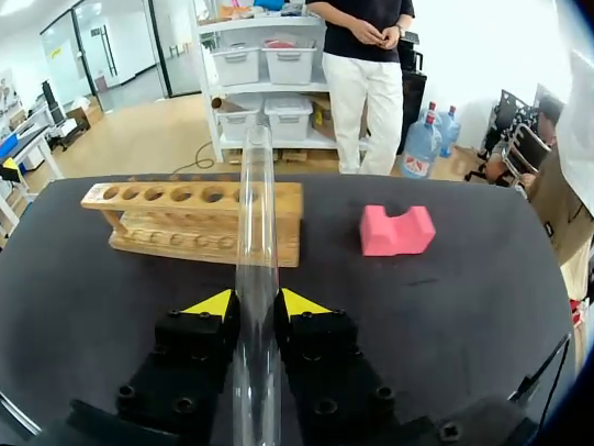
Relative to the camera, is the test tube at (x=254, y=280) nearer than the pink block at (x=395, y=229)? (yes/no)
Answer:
Yes
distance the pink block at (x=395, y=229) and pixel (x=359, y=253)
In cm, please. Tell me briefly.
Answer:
As the crow flies, the pink block at (x=395, y=229) to pixel (x=359, y=253) is 5.2 cm.
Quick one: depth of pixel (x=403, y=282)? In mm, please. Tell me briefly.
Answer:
Pixel (x=403, y=282) has a depth from the camera of 230 mm.
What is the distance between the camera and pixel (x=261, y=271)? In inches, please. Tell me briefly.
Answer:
Pixel (x=261, y=271) lies at roughly 4.3 in from the camera.
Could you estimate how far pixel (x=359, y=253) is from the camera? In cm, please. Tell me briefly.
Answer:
Relative to the camera, pixel (x=359, y=253) sits at a depth of 25.4 cm.
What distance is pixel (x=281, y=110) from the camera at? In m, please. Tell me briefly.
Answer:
Pixel (x=281, y=110) has a depth from the camera of 1.335 m.
